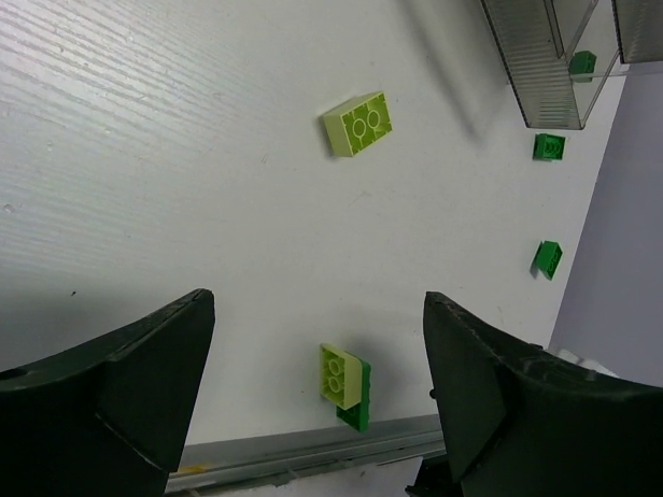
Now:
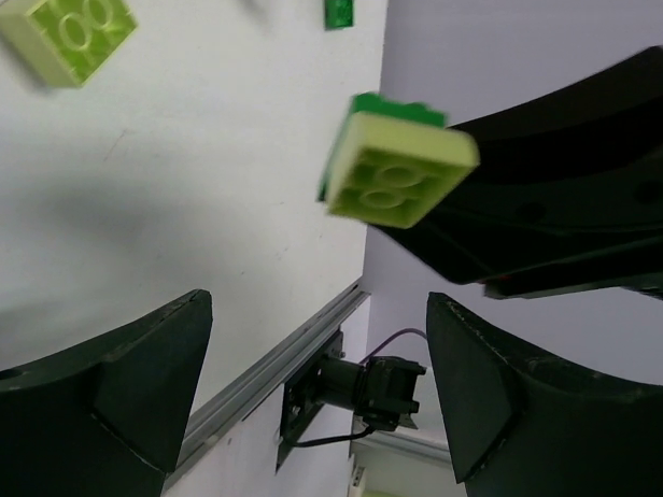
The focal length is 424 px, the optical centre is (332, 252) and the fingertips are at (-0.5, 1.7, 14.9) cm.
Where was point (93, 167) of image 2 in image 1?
[340, 208]
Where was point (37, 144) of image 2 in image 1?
[318, 185]
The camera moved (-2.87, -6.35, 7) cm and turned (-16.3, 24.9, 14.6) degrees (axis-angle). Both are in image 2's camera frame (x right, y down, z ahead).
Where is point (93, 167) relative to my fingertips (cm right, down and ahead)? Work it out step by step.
Match in image 1: (340, 208)
Lens distortion: small
Without the rotation = (340, 208) rotated by (16.3, -24.9, -14.6) degrees = (106, 92)
Parallax in y = 92 - 167 = -75 px
Pixels from centre = 92 - 252 = -160 px
Depth = (focal length * move down - pixels from centre * move ahead) / parallax = (424 * (-6.35) - (-160) * 7) / (-75) = (-2692.4 - (-1120)) / (-75) = -1572.4 / (-75) = 21.0 cm
Right of the camera ~ -12.0 cm
Down from the camera ~ -4.3 cm
Offset = (right, down, depth) - fingertips = (-12.0, -4.3, 21.0) - (-0.5, 1.7, 14.9) = (-11.5, -6.0, 6.1) cm
Between the fingers? no
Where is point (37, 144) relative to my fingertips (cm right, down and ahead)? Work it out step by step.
Match in image 1: (318, 185)
Lens distortion: small
Without the rotation = (318, 185) rotated by (16.3, -24.9, -14.6) degrees = (67, 67)
Parallax in y = 67 - 144 = -77 px
Pixels from centre = 67 - 252 = -185 px
Depth = (focal length * move down - pixels from centre * move ahead) / parallax = (424 * (-6.35) - (-185) * 7) / (-77) = (-2692.4 - (-1295)) / (-77) = -1397.4 / (-77) = 18.1 cm
Right of the camera ~ -12.8 cm
Down from the camera ~ -4.7 cm
Offset = (right, down, depth) - fingertips = (-12.8, -4.7, 18.1) - (-0.5, 1.7, 14.9) = (-12.3, -6.4, 3.2) cm
Between the fingers? no
